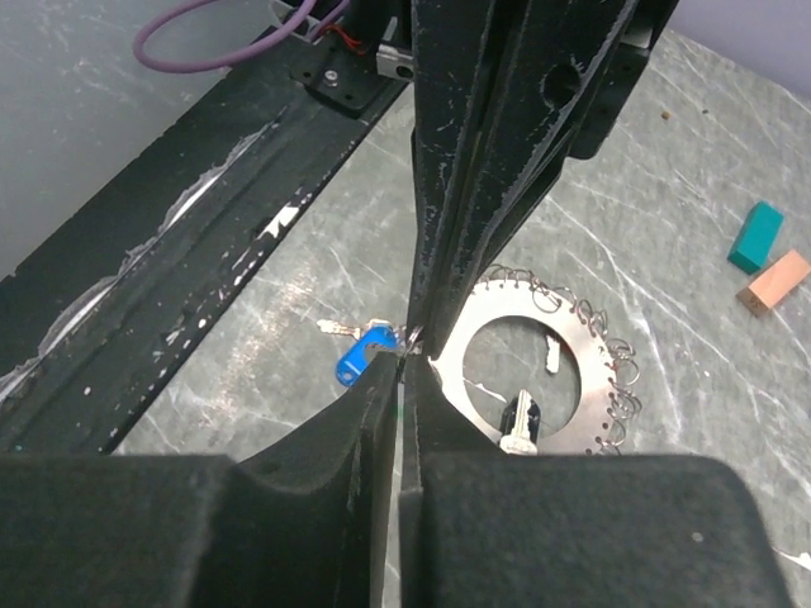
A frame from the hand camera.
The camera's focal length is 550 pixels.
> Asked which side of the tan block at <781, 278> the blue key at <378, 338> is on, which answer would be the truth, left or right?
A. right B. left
B
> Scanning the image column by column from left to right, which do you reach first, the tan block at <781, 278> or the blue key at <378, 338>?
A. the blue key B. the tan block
A
